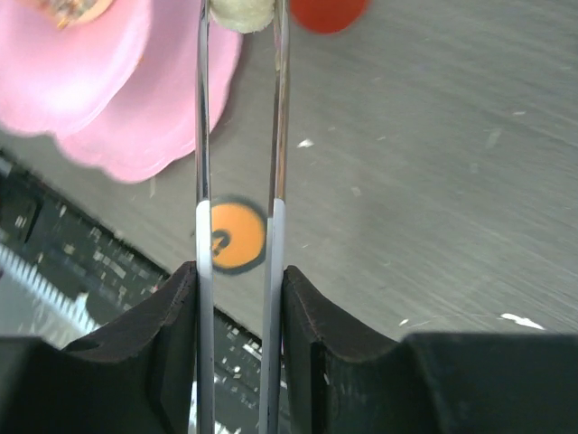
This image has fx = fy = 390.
(1) Does pixel <168, 186> or pixel <164, 353> sit farther from the camera?
Solution: pixel <168, 186>
(2) How far into the scene is pixel <463, 270>, counting from the camera? Roughly is fine.
Solution: 35 centimeters
(3) Depth to pixel <386, 97>, please. Roughly is fine.
Solution: 35 centimeters
(4) Is it more than 20 centimeters from the camera to pixel <391, 268>? Reply YES or NO.
Solution: YES
(5) What distance separates pixel <387, 42> from pixel <391, 268>? Roughly is fine.
Solution: 20 centimeters
